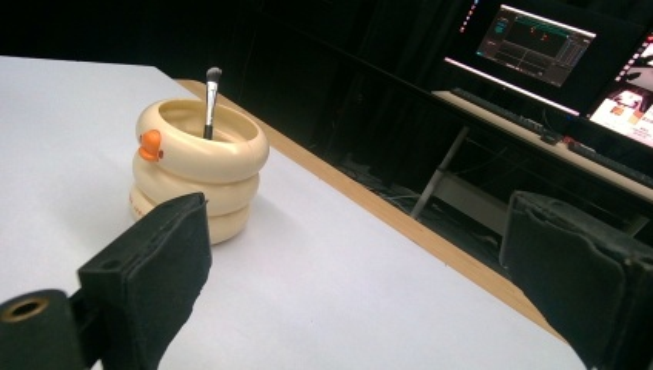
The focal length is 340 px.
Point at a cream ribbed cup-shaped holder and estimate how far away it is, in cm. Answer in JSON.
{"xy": [184, 164], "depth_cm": 23.7}
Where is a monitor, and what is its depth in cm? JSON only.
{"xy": [542, 48], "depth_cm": 142.1}
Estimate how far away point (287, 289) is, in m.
0.284
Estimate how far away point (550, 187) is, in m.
1.546
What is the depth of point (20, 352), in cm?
4.6
